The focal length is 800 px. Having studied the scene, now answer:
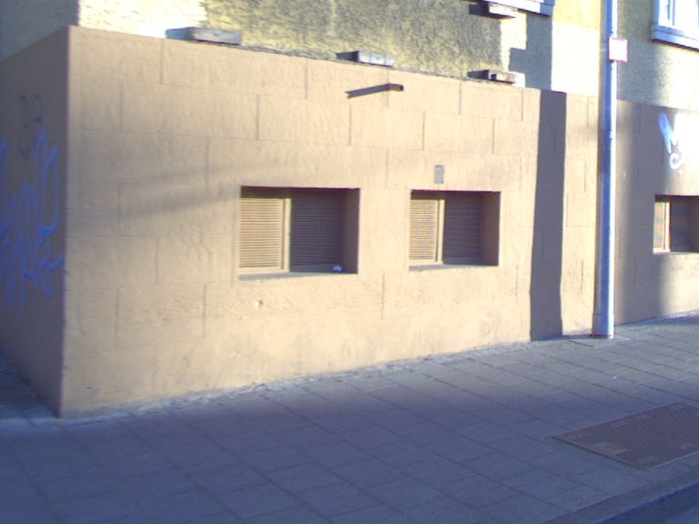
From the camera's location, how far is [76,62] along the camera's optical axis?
186 inches

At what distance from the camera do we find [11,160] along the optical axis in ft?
20.0

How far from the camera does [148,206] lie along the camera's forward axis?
5037 millimetres

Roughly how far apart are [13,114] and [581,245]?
4802mm

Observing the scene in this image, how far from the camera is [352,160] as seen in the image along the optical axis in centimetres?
580

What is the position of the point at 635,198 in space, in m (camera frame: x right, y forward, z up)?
(2.83, 7.63, 0.59)

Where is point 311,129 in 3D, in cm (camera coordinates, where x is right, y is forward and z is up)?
(-26, 557, 89)

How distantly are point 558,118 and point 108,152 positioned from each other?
3.93 meters

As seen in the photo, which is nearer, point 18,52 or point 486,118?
point 18,52

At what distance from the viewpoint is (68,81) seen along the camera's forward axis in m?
4.77

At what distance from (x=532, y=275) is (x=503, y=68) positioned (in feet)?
5.73

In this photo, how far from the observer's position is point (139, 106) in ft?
16.2

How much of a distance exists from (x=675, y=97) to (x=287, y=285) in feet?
15.9

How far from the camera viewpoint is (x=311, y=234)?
592 cm

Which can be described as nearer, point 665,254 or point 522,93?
point 522,93

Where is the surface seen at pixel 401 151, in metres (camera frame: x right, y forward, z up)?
(0.41, 6.02, 0.81)

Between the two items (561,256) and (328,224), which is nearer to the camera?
(328,224)

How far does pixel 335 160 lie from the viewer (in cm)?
571

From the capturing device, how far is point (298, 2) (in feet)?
18.1

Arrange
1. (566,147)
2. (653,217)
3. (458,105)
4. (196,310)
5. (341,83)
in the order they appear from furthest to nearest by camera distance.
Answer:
(653,217) > (566,147) > (458,105) > (341,83) > (196,310)

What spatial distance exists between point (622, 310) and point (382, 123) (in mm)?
3311

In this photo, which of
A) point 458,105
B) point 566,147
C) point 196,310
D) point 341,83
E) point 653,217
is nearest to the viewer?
point 196,310

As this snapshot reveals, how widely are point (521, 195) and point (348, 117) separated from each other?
1868 millimetres
